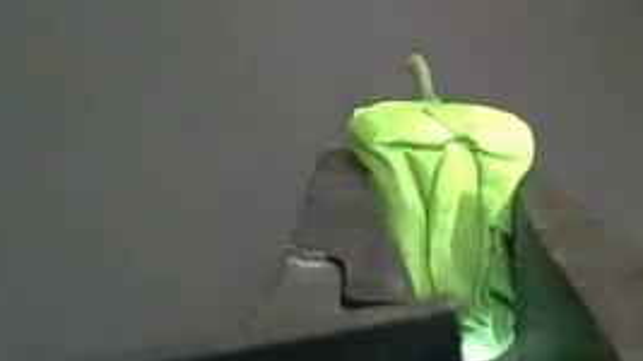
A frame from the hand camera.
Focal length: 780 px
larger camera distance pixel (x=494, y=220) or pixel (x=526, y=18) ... pixel (x=526, y=18)
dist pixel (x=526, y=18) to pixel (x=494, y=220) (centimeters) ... 10
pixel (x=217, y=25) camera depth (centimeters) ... 18
